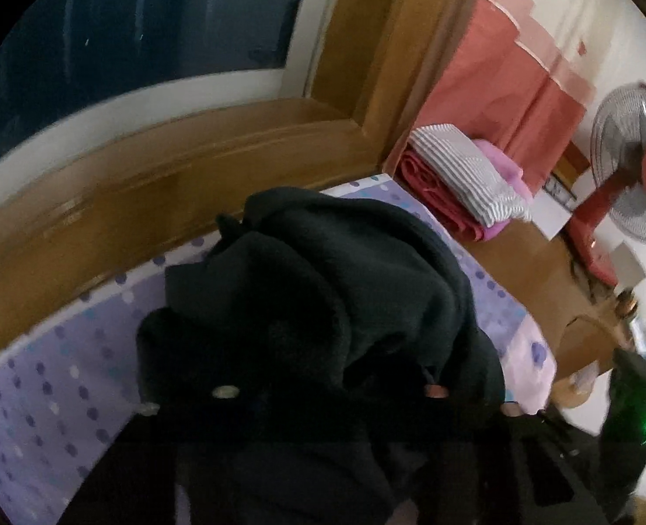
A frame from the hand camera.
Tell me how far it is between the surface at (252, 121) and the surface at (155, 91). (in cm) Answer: 13.9
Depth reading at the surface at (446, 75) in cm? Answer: 31.7
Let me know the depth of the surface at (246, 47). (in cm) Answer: 26.1
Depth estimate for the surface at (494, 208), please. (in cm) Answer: 36.5
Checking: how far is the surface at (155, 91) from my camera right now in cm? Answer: 23.5
